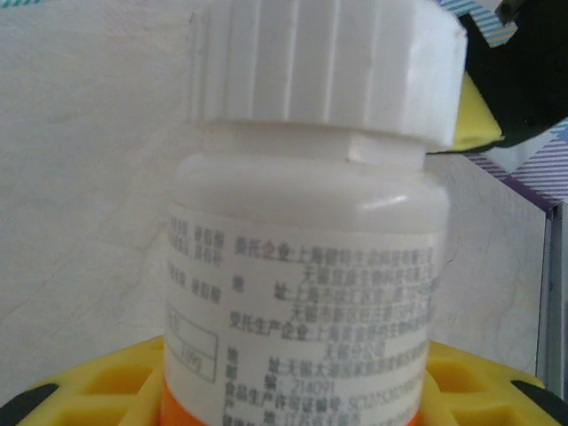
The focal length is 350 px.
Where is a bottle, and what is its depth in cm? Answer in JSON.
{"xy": [308, 221], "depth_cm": 4.6}
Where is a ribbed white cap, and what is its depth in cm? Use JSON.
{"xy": [371, 66], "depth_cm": 4.7}
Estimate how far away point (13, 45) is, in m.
0.375
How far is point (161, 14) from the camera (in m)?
0.511
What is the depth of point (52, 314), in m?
0.238
